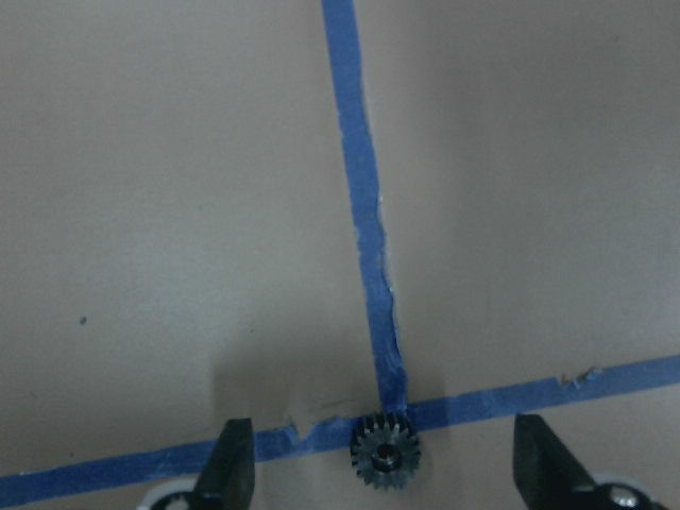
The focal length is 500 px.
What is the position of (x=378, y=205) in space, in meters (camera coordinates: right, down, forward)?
(0.009, -0.015, 0.156)

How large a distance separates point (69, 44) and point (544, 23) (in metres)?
0.142

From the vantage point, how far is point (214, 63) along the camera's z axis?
14.8 cm

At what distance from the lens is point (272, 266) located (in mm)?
156

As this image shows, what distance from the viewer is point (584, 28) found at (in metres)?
0.154

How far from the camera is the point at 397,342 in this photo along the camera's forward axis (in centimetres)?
16.2

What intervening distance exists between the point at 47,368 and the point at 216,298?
0.058 m

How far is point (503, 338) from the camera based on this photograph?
0.164 meters

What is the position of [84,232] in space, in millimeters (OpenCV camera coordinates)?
(-81, -7, 152)

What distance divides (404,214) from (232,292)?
6.0 cm

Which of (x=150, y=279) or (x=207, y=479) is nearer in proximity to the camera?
(x=207, y=479)

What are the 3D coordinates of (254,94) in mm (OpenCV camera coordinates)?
(-28, -48, 150)

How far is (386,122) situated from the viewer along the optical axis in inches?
6.04

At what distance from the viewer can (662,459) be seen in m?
0.173

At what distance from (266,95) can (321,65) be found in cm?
1.9

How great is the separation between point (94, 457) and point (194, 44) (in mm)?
134

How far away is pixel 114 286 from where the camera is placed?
0.505ft

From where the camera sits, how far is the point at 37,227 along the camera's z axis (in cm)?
15.1

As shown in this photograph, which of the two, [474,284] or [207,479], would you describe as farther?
[474,284]

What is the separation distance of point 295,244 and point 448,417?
0.077 metres
